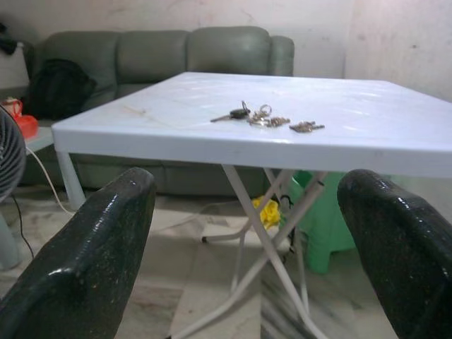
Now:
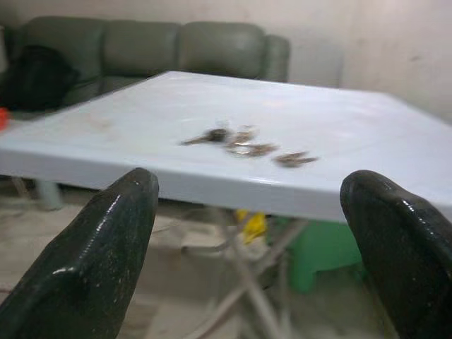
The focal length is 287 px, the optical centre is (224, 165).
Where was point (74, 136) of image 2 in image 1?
[119, 119]
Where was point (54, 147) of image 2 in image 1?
[106, 126]
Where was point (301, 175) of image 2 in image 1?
[313, 136]
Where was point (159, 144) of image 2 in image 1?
[191, 121]
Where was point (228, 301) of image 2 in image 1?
[251, 275]
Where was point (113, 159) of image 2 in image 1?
[157, 131]
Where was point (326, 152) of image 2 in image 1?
[334, 122]
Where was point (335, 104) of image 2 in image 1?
[339, 90]
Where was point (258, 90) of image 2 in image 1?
[268, 83]
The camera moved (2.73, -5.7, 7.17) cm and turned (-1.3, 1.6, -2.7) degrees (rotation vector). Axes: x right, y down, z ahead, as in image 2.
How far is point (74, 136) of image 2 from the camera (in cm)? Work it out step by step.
In image 1: (119, 119)
Lens distortion: small
Without the rotation = (119, 119) rotated by (1.3, -1.6, 2.7) degrees = (112, 107)
Parallax in x = 112 − 74 = 38 px
Pixels from centre = 112 − 224 = -112 px
Depth = (focal length × move right − pixels from centre × move ahead) / parallax = (287 × 2.73 − (-112) × 7.17) / 38 = (783.51 − (-803.04)) / 38 = 1586.55 / 38 = 41.8 cm
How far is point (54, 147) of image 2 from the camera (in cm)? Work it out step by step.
In image 1: (106, 126)
Lens distortion: small
Without the rotation = (106, 126) rotated by (1.3, -1.6, 2.7) degrees = (98, 113)
Parallax in x = 98 − 54 = 44 px
Pixels from centre = 98 − 224 = -126 px
Depth = (focal length × move right − pixels from centre × move ahead) / parallax = (287 × 2.73 − (-126) × 7.17) / 44 = (783.51 − (-903.42)) / 44 = 1686.93 / 44 = 38.3 cm
